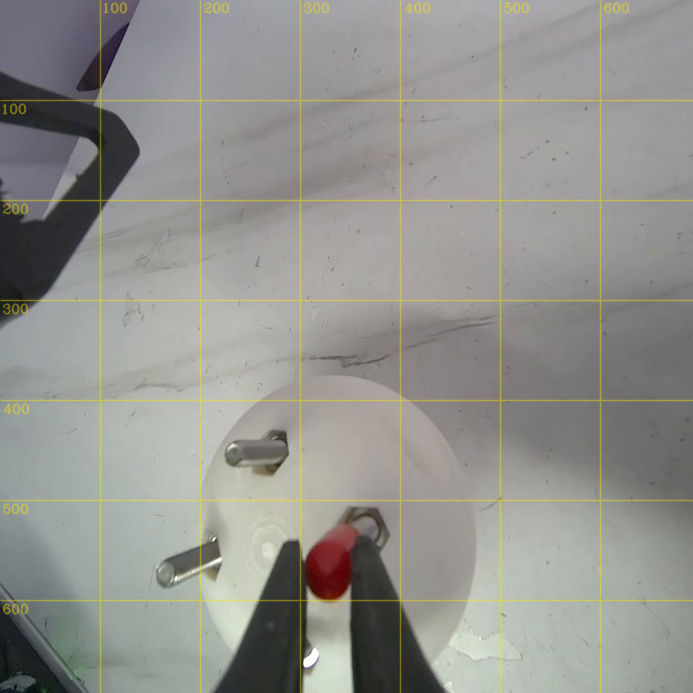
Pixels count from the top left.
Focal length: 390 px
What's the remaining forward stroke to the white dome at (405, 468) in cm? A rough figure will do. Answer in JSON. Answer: {"estimate_cm": 4}
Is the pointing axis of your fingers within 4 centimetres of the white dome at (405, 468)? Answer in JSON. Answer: {"estimate": true}
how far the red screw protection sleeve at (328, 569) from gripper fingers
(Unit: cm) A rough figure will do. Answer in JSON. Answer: {"estimate_cm": 1}
